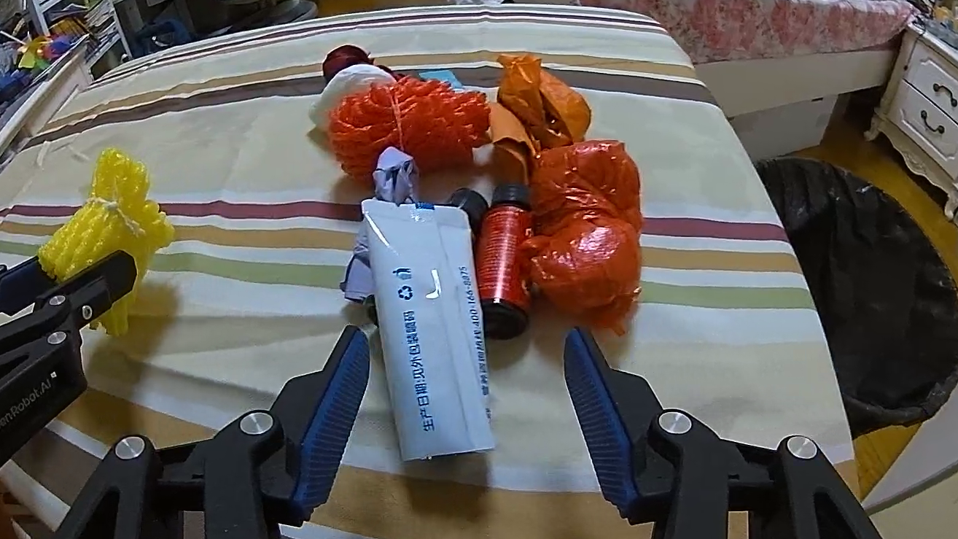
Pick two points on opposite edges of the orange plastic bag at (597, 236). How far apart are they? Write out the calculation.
Real size ≈ 4.0 cm
Edge pixels: (535, 235), (639, 237)
Size in the image = √((639 - 535)² + (237 - 235)²) = 104 px
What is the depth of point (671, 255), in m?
0.192
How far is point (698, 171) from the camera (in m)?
0.234
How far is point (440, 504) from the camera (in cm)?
12.5
